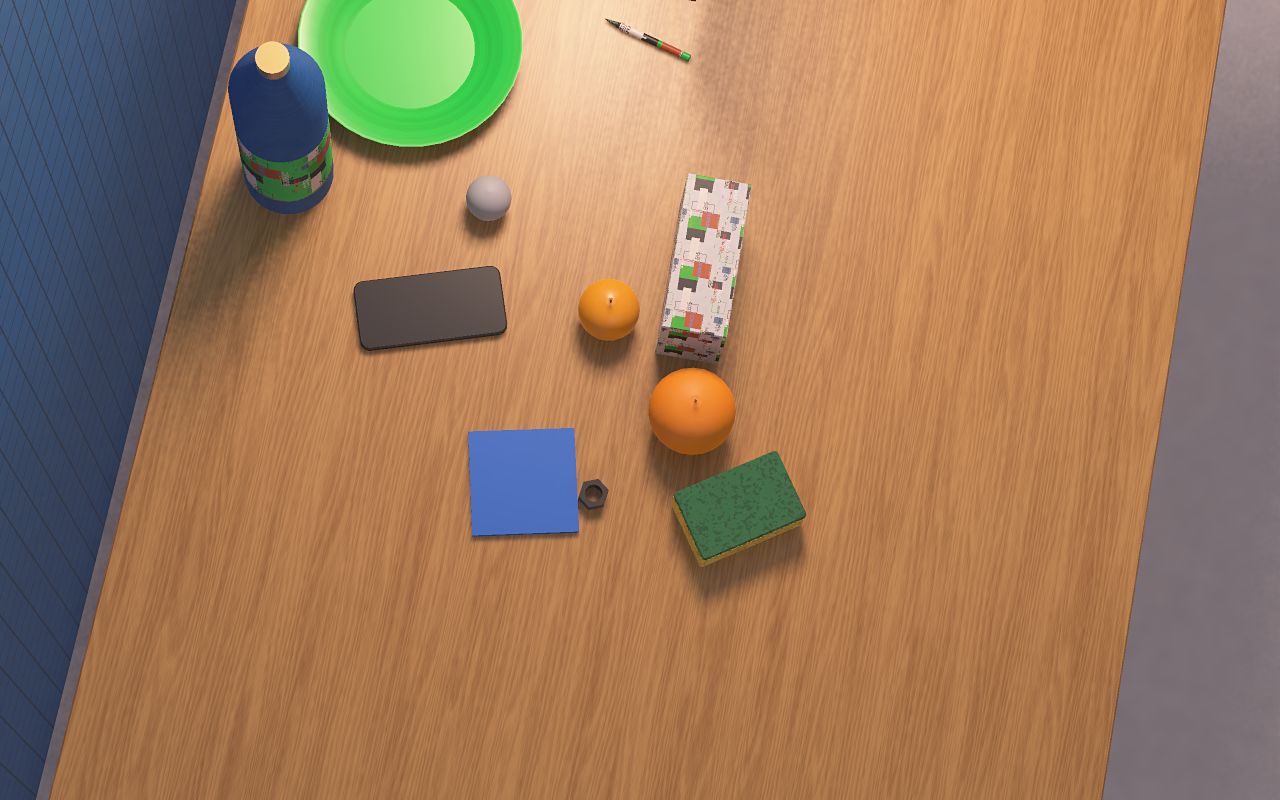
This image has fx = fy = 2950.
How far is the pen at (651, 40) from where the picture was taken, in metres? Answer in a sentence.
I'd say 2.96 meters.

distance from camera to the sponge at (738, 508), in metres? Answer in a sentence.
I'd say 2.81 meters.

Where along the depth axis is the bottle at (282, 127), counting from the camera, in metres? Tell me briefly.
Maybe 2.66 meters.

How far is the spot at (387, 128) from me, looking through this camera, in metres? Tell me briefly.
Close to 2.91 meters.

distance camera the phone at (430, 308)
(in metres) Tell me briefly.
2.87 meters, roughly.

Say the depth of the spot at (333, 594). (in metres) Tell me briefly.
About 2.80 meters from the camera.

